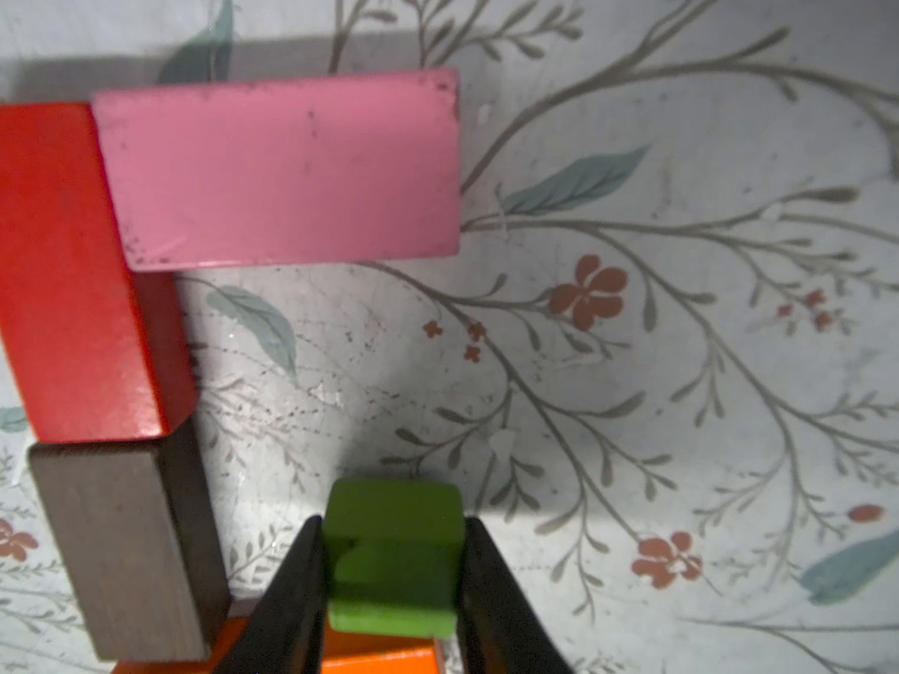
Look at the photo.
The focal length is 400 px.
Q: Between the orange block at pixel (342,650) and the red rectangular block at pixel (91,324), what's closest to the camera?
A: The red rectangular block
Q: open gripper how much for the green cube? Give it in metres. Round it.
A: 0.03 metres
Q: From where this photo was taken, how far away is the green cube? Give it in metres. Round it.
A: 0.08 metres
